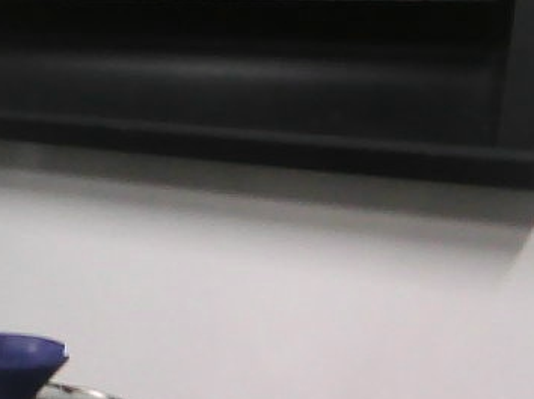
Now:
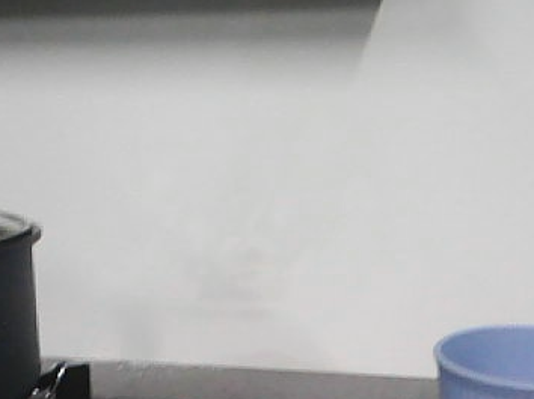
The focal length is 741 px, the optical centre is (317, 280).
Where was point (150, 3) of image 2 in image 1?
[311, 190]
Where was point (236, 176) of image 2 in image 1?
[368, 361]
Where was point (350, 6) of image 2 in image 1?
[507, 219]
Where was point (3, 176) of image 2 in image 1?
[152, 324]
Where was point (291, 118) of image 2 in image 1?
[431, 315]
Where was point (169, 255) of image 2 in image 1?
out of view
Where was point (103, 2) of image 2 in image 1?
[268, 183]
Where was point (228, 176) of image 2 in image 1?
[360, 360]
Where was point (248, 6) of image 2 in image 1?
[403, 205]
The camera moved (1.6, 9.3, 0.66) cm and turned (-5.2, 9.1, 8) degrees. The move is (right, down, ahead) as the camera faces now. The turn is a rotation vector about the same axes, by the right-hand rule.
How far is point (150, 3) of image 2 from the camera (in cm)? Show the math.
Match in image 1: (311, 190)
Lens distortion: small
With the camera's turn undone = (311, 190) rotated by (5.2, -9.1, -8) degrees = (174, 129)
Parallax in y = 129 - 3 = 126 px
Pixels from centre = 129 - 280 = -151 px
Depth = (focal length · move down - pixels from centre · move ahead) / parallax = (741 · 9.3 - (-151) · 0.66) / 126 = (6891.3 - (-99.66)) / 126 = 6990.96 / 126 = 55.5 cm
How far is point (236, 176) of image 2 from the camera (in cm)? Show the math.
Match in image 1: (368, 361)
Lens distortion: small
With the camera's turn undone = (368, 361) rotated by (5.2, -9.1, -8) degrees = (256, 294)
Parallax in y = 294 - 176 = 118 px
Pixels from centre = 294 - 280 = 14 px
Depth = (focal length · move down - pixels from centre · move ahead) / parallax = (741 · 9.3 - 14 · 0.66) / 118 = (6891.3 - 9.24) / 118 = 6882.06 / 118 = 58.3 cm
